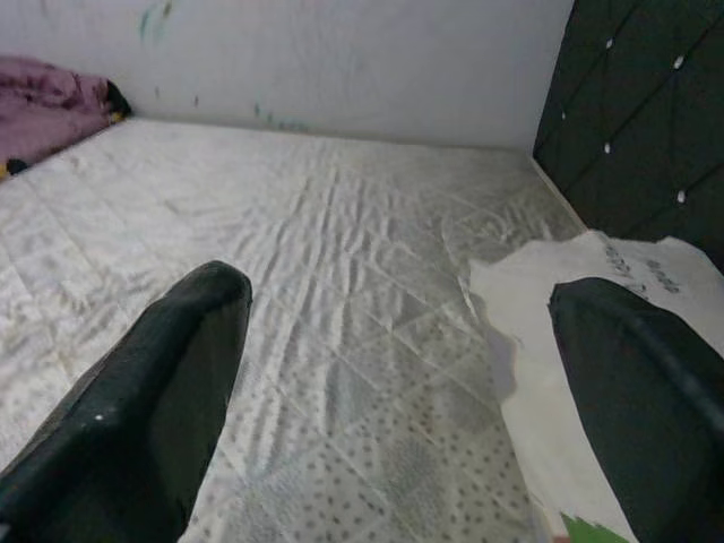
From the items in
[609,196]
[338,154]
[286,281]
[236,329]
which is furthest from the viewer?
[338,154]

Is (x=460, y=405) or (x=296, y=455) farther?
(x=460, y=405)

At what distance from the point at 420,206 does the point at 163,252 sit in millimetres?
558

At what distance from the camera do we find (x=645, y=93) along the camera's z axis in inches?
33.54

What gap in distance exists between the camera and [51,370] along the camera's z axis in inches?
23.09

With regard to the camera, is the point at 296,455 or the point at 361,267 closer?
the point at 296,455

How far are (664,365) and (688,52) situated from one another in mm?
913

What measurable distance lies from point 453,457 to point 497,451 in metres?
0.055

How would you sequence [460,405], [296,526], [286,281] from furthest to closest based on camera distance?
1. [286,281]
2. [460,405]
3. [296,526]

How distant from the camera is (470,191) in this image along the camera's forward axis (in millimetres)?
1151

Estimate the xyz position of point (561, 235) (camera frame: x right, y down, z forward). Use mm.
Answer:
(432, -66, 988)

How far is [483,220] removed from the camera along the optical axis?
3.371 ft

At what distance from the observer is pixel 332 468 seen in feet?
1.642

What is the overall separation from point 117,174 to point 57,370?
2.117ft

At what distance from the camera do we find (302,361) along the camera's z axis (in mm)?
630

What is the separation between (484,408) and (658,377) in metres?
0.560

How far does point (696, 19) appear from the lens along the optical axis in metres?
0.741

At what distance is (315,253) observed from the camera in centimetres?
85.9

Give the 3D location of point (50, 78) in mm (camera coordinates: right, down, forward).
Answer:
(-906, -549, 1347)

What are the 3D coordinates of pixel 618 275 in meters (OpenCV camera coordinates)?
(0.317, 0.011, 0.565)

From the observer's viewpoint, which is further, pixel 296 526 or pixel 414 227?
pixel 414 227

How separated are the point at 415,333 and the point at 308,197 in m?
0.485

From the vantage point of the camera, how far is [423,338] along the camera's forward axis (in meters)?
0.691
